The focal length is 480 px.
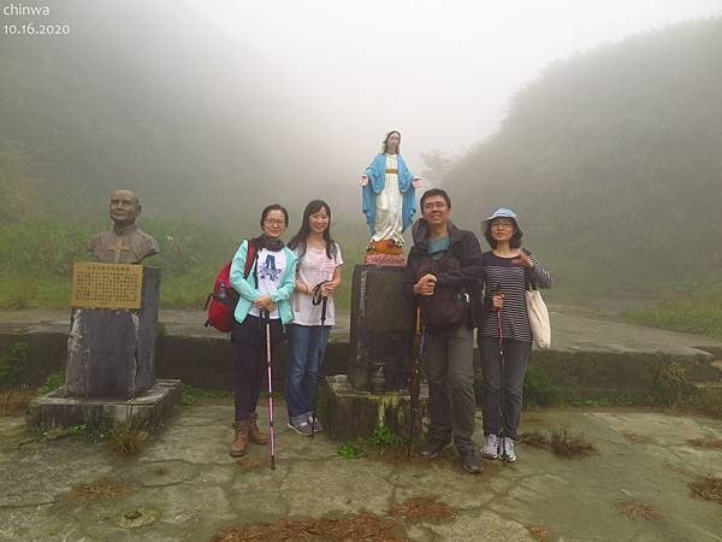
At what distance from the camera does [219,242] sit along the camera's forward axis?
15523 mm

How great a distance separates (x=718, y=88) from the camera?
23.2 m

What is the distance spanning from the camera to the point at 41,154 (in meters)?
19.1

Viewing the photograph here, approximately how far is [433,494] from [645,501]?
1.53 meters

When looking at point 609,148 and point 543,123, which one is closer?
point 609,148

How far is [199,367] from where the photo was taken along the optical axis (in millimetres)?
5699

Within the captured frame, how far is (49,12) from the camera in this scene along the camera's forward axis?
2620 cm

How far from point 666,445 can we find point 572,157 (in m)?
22.7

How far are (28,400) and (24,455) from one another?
1.44 m

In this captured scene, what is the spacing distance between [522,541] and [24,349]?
5.42 meters

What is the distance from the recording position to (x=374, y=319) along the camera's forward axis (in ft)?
14.3

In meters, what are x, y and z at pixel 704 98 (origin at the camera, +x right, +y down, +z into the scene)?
(16.65, -8.37, 23.16)

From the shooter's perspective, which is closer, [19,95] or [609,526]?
[609,526]

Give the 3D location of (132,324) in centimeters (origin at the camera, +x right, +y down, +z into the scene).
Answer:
(-203, 48, 425)

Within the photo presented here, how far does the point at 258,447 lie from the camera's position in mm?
4012

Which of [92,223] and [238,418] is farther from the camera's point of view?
[92,223]

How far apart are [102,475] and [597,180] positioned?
2395 centimetres

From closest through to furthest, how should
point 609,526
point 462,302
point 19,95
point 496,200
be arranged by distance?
1. point 609,526
2. point 462,302
3. point 19,95
4. point 496,200

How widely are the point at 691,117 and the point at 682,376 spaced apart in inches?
849

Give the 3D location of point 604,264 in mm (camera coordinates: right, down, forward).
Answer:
(9349, -254, 18328)

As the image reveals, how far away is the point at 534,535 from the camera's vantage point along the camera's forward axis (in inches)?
113

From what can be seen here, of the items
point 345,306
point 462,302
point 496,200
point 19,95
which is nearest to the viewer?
point 462,302

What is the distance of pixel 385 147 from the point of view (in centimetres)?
466
